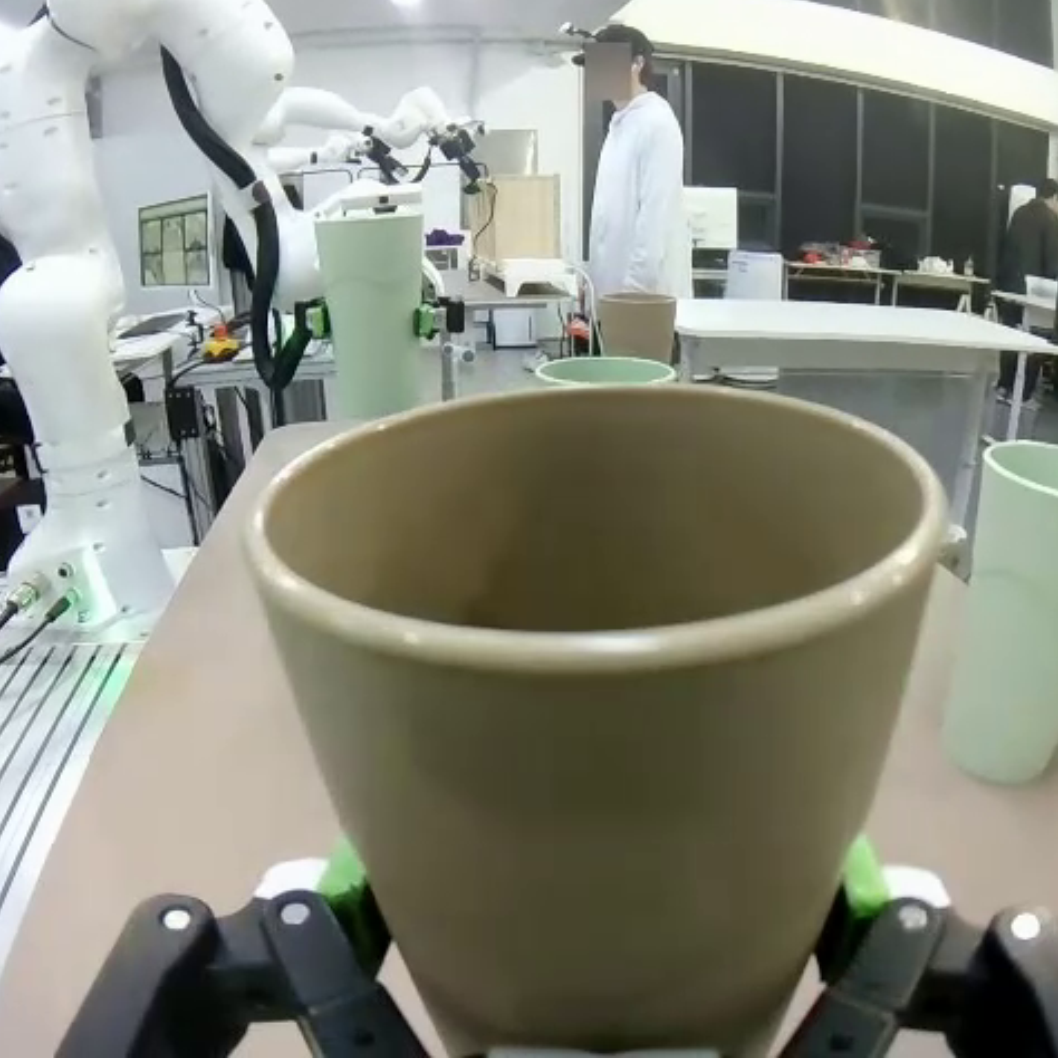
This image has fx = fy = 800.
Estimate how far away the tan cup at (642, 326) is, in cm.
89.6
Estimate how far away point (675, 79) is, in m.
4.877
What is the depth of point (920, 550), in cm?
6.6
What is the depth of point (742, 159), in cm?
515.0
